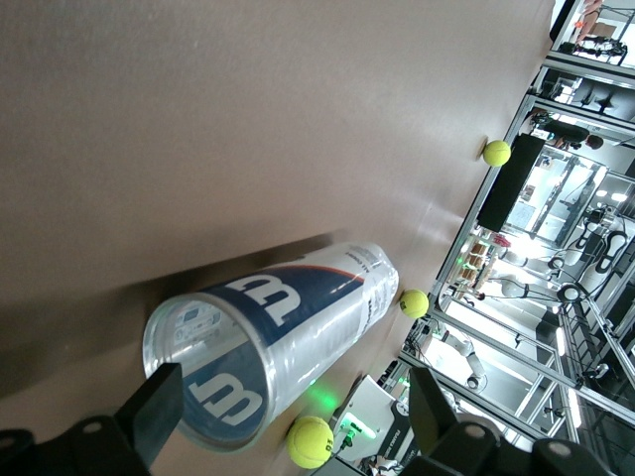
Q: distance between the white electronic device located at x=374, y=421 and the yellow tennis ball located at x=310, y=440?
Around 41.4 cm.
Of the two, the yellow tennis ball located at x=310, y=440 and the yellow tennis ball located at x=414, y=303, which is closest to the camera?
The yellow tennis ball located at x=310, y=440.
